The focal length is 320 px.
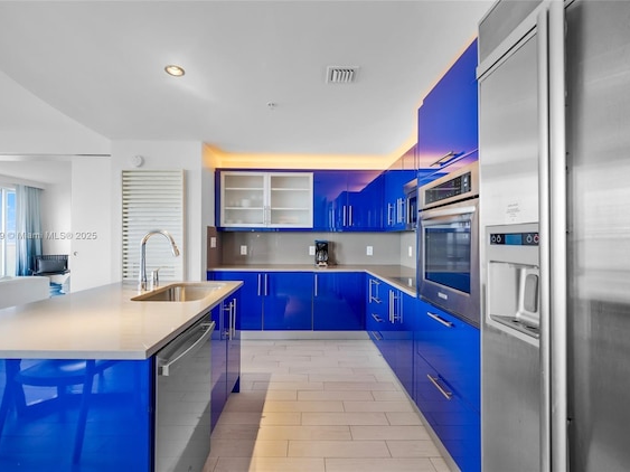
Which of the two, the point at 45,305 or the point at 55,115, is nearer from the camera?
the point at 45,305

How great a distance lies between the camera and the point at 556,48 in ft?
2.41

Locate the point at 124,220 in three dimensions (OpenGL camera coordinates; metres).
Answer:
(-2.11, 0.17, -3.55)

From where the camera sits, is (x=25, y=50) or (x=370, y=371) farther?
(x=370, y=371)

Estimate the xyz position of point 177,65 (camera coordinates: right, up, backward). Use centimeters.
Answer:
(-87, 108, -203)

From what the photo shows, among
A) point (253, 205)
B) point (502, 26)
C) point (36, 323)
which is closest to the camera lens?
point (502, 26)

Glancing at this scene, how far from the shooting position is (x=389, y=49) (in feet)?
6.08

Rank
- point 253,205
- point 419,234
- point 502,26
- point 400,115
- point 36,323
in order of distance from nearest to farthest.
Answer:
1. point 502,26
2. point 36,323
3. point 419,234
4. point 400,115
5. point 253,205

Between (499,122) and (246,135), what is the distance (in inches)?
111

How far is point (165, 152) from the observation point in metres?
3.57

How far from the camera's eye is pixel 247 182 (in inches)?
169

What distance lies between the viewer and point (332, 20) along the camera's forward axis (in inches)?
63.5

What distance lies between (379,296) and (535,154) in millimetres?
2594

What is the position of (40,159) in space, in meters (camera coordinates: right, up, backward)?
(-3.29, 0.92, -3.84)

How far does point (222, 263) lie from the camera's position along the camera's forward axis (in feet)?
14.4

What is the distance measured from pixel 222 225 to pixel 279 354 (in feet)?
5.74

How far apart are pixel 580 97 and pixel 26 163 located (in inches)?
298

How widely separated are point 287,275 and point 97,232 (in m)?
2.40

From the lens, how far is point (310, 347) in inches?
148

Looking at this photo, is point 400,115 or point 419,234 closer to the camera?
point 419,234

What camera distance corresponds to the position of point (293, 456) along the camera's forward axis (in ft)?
6.05

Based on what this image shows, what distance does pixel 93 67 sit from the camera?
206 cm

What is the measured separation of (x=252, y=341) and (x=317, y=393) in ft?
5.14
